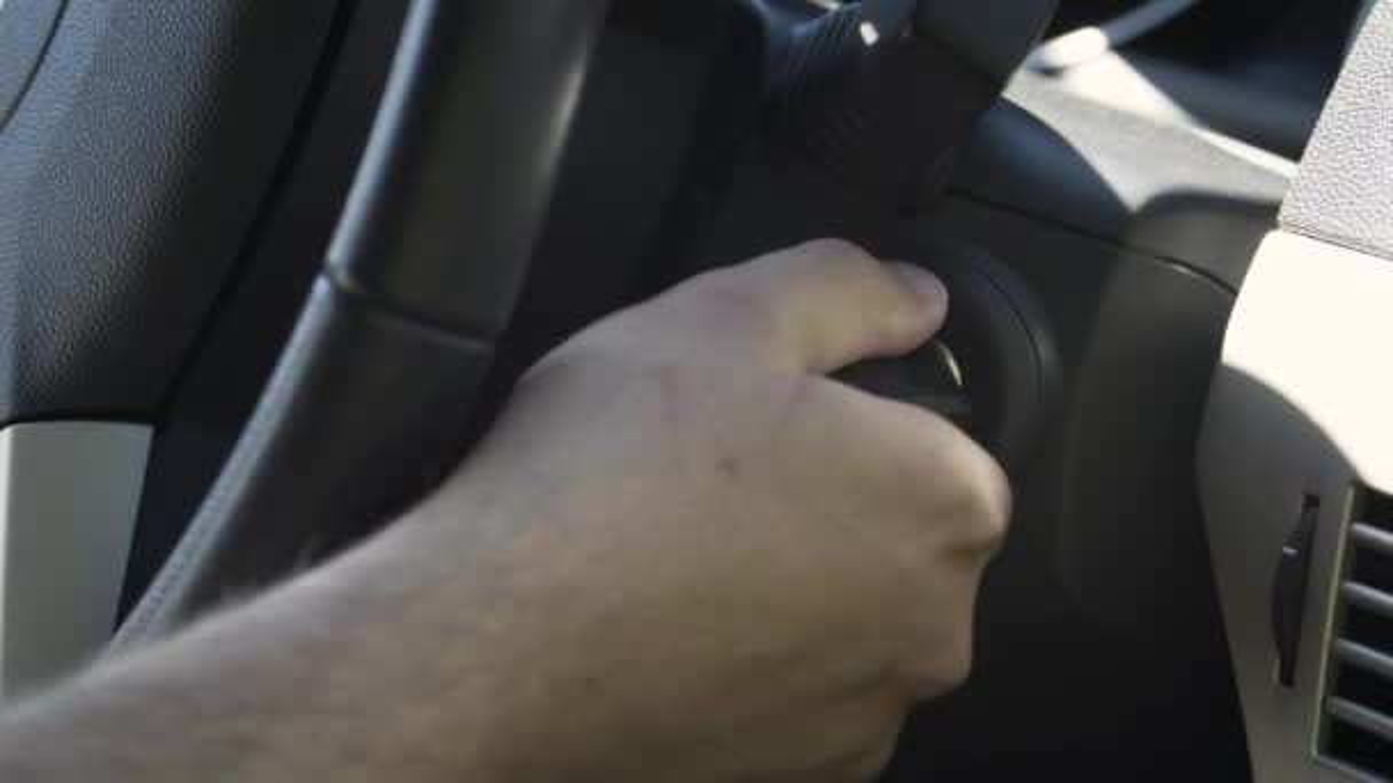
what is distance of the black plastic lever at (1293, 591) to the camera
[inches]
Estimated at 29.6 inches.

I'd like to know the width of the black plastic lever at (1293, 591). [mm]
It's about 8 millimetres across.

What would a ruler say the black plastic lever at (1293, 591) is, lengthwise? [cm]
Approximately 4.8 centimetres.

